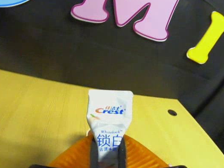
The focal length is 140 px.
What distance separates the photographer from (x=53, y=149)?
0.956 feet

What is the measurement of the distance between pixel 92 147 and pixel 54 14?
1.397 ft

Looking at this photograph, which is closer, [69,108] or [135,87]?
[69,108]

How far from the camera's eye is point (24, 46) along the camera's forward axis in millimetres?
409

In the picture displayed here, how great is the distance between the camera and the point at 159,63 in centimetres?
55.2

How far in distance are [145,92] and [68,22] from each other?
19.51 inches

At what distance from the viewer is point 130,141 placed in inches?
4.98

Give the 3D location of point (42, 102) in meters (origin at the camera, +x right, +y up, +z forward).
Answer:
(-0.237, -0.077, 0.424)

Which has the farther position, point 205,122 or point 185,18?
point 205,122

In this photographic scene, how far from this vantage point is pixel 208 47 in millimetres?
508

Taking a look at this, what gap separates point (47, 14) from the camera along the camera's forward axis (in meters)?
0.344

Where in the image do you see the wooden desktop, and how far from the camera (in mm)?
(8,120), 304 mm

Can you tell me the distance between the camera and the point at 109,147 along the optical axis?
4.65 inches

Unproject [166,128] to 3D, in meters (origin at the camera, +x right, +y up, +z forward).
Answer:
(0.222, -0.208, 0.499)

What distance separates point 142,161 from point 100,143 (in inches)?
1.81

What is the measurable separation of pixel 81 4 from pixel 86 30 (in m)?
0.103

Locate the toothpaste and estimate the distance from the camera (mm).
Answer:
(108, 125), 130 mm

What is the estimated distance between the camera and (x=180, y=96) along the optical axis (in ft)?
2.366
